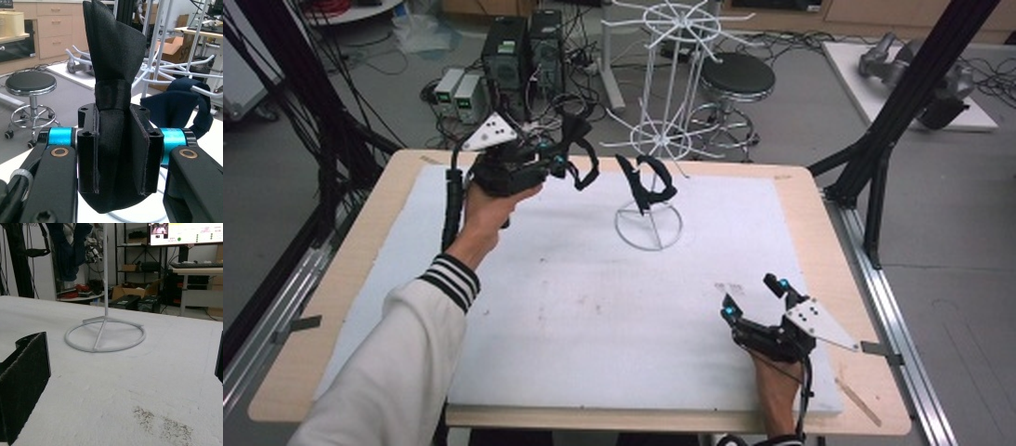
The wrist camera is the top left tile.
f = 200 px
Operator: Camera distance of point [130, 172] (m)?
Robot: The camera is 0.089 meters from point [130, 172].
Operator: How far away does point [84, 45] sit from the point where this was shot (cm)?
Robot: Maybe 317.9 centimeters.
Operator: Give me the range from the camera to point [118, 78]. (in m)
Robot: 0.097 meters from the camera.
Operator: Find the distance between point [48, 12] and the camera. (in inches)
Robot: Somewhere near 98.2 inches.
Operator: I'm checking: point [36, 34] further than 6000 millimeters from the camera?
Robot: Nope
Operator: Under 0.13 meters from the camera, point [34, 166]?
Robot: Yep
